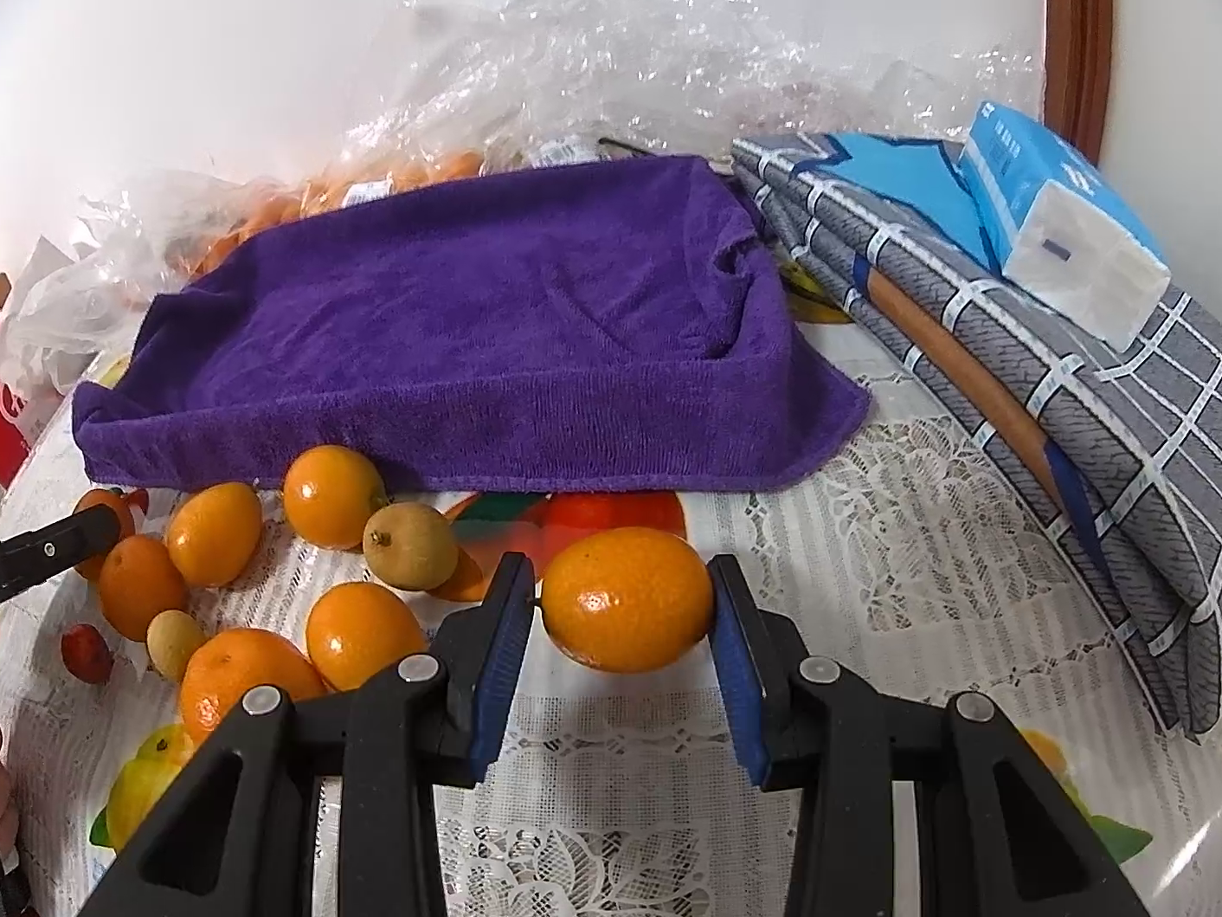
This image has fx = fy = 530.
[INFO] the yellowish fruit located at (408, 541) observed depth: 5.3 inches
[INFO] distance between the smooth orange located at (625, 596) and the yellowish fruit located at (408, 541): 2.6 inches
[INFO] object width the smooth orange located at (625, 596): 1.4 inches
